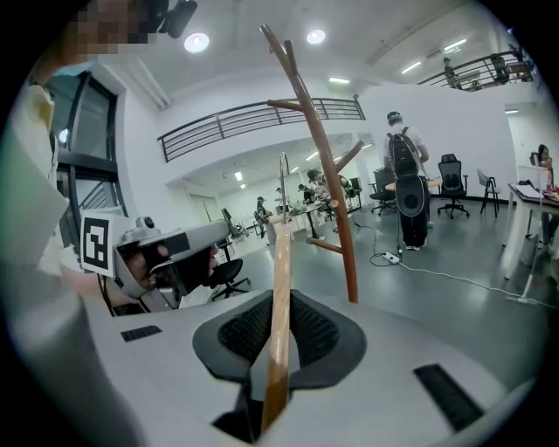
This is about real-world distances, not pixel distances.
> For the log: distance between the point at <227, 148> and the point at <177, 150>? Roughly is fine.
About 1.39 meters apart.
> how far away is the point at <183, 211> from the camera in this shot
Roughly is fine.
3.33 meters.
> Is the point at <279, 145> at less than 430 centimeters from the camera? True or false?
true
